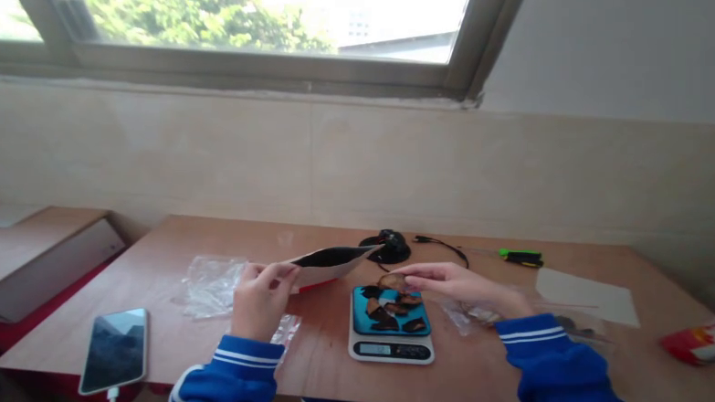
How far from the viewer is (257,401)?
233 millimetres

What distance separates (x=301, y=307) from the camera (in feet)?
1.604

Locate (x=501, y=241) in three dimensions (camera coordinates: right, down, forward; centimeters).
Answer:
(37.3, 14.8, 77.0)

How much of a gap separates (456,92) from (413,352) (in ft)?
1.961

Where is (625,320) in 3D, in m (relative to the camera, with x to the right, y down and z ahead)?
(0.491, 0.293, 0.517)

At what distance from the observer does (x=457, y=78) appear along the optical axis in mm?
591

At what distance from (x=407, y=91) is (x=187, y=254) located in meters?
0.612

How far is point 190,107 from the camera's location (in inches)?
24.45

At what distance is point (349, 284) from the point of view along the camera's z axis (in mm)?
565

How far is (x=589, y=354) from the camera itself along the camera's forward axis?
0.253 metres

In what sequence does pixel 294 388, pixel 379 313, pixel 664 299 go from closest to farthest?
1. pixel 294 388
2. pixel 379 313
3. pixel 664 299

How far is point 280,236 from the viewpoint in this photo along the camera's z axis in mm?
712

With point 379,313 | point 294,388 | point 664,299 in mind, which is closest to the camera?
point 294,388

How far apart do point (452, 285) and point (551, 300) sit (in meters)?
0.378

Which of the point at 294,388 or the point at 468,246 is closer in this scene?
the point at 294,388

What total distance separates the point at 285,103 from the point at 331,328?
0.557 metres

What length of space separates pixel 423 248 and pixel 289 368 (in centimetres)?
46.7

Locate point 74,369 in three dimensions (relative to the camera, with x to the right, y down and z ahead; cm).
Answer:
(-40.4, 31.4, 32.9)

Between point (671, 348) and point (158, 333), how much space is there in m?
0.838

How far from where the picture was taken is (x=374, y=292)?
504 millimetres

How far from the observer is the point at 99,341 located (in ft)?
1.225
